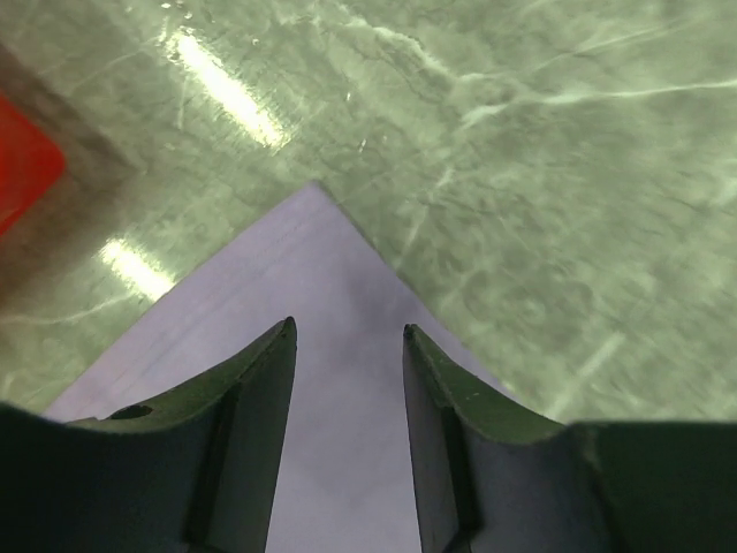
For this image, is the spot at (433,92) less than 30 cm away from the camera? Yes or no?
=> Yes
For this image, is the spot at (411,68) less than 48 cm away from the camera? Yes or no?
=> Yes
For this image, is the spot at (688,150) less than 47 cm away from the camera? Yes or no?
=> Yes
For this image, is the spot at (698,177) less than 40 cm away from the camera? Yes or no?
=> Yes
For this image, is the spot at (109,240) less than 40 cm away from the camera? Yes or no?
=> Yes
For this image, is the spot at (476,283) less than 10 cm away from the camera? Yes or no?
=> No
